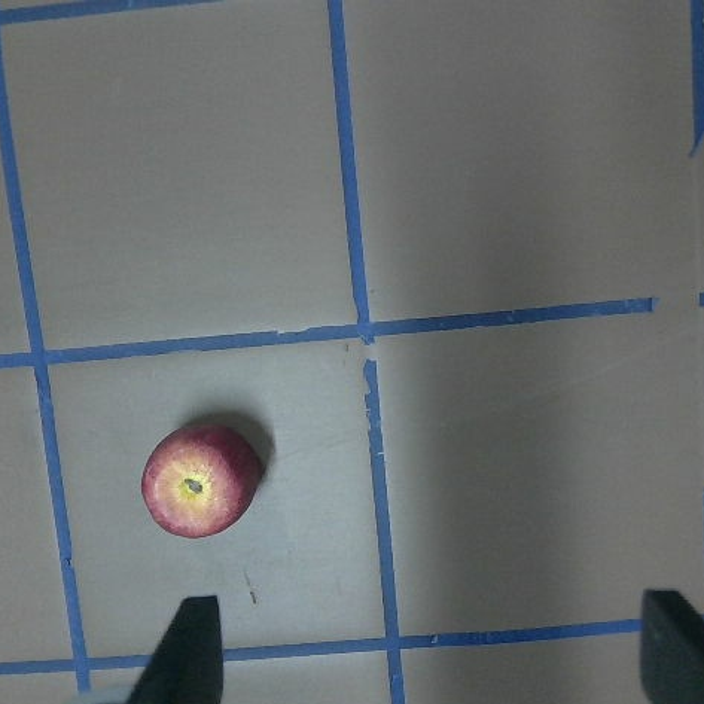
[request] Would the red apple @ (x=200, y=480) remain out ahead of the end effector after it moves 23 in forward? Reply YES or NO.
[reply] NO
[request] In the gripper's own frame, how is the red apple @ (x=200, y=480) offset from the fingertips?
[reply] left: 12.7 cm, down: 5.3 cm and forward: 28.3 cm
